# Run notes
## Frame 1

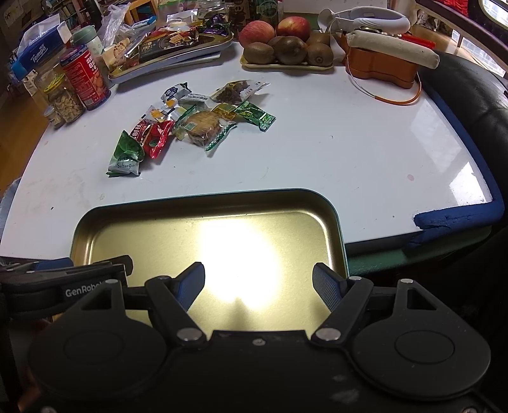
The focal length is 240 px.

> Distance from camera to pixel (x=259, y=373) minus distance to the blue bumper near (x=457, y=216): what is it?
-0.190 m
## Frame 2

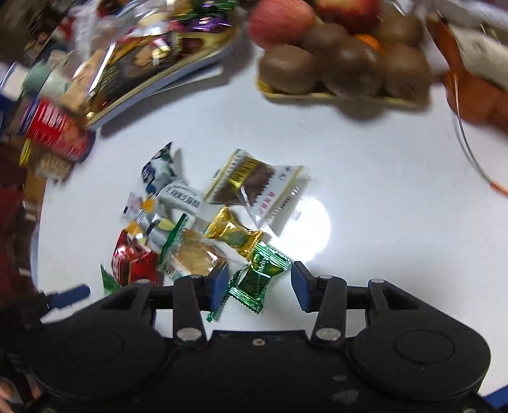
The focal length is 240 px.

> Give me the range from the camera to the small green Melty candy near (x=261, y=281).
0.196 m
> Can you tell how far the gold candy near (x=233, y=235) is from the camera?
0.206 m
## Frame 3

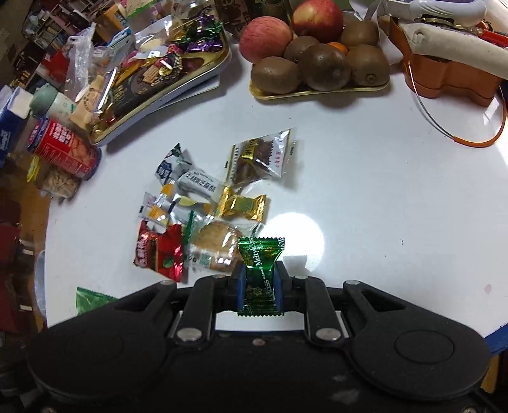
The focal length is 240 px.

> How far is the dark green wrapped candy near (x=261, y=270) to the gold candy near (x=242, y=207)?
0.108 m
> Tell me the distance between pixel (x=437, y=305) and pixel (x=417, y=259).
0.054 m
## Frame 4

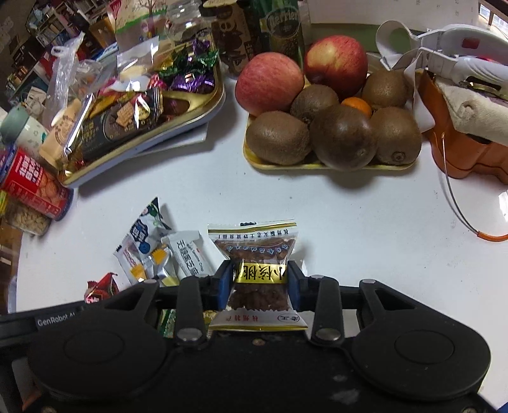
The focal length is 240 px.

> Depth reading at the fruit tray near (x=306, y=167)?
0.226 m
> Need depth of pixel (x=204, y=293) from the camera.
0.091 m
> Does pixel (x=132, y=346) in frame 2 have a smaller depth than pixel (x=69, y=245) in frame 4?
yep
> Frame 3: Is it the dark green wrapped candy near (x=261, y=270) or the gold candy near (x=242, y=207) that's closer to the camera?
the dark green wrapped candy
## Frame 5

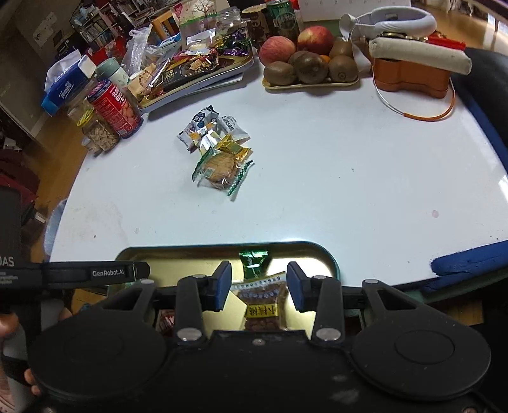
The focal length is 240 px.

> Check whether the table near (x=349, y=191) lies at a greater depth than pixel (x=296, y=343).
yep
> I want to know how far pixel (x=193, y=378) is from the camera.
0.040 m
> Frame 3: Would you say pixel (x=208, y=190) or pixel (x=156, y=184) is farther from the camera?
pixel (x=156, y=184)
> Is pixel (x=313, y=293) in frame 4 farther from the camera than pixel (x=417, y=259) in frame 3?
nope
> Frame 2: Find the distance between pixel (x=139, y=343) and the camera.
0.047 m
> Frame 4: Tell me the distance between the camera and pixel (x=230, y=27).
0.236 m
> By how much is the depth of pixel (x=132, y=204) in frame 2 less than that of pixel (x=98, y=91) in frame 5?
0.133 m
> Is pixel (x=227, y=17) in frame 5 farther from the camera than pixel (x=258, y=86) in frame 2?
yep
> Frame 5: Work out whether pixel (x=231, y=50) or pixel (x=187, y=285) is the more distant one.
pixel (x=231, y=50)
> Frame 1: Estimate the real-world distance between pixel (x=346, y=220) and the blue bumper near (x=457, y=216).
0.166 m
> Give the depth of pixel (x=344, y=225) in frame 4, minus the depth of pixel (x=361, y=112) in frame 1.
-0.128 m
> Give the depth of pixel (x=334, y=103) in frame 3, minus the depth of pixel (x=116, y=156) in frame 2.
-0.050 m
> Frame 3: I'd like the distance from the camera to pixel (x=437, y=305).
0.169 m
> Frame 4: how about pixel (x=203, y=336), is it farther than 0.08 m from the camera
nope
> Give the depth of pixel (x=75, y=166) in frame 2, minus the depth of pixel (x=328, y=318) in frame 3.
0.300 m
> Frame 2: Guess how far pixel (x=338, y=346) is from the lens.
0.051 m
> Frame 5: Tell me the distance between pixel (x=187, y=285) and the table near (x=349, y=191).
0.249 m
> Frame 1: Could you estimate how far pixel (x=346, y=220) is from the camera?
0.254 m
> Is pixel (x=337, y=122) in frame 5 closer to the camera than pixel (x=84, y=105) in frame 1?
yep
